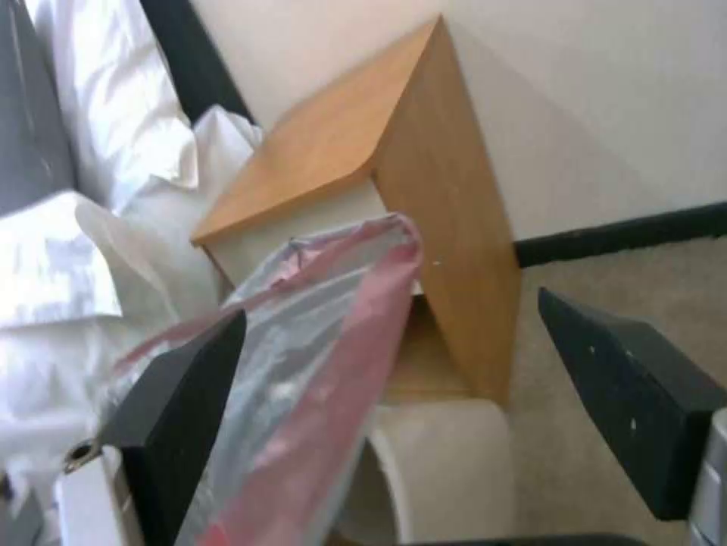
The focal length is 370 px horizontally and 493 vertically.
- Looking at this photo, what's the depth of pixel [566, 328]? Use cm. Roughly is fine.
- It's roughly 11 cm from the lens.
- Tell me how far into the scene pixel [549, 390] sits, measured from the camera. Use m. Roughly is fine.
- Approximately 0.63 m.
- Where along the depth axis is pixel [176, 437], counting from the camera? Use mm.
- 84 mm.
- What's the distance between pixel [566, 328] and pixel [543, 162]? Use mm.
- 641 mm or so.
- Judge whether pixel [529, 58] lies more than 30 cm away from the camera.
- Yes
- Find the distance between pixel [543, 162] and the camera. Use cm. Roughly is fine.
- It's about 67 cm away.
